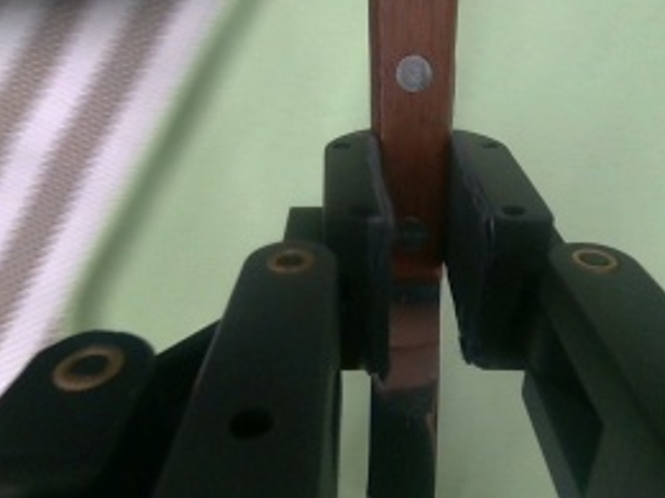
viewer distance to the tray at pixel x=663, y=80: 6 inches.
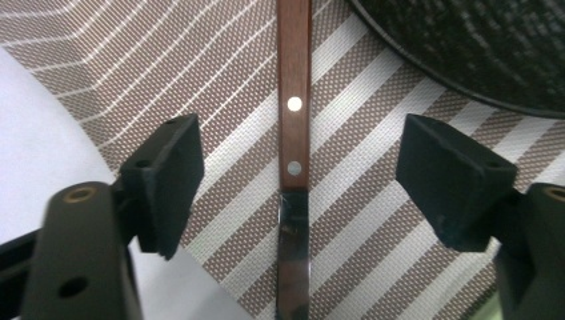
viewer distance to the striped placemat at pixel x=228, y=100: 5 inches.
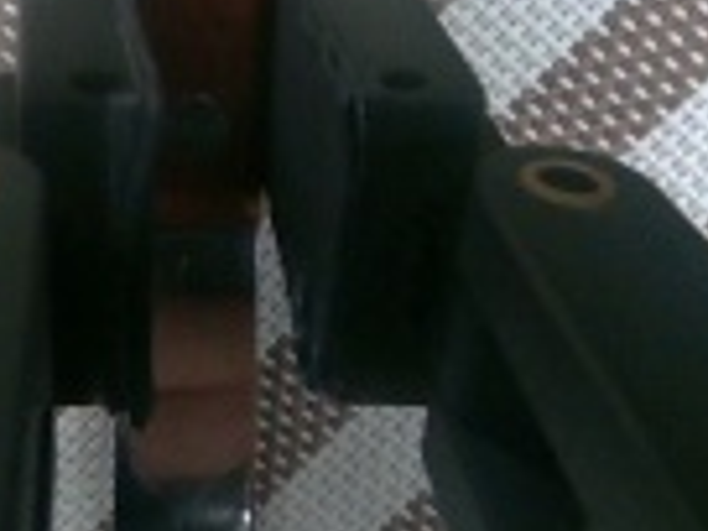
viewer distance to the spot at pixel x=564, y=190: 3 inches.
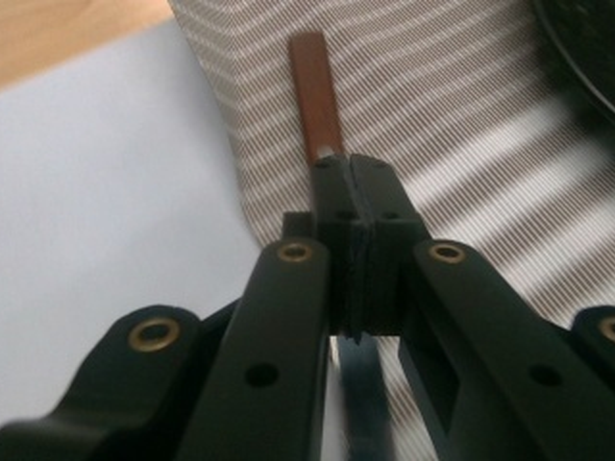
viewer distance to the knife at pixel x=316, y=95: 6 inches.
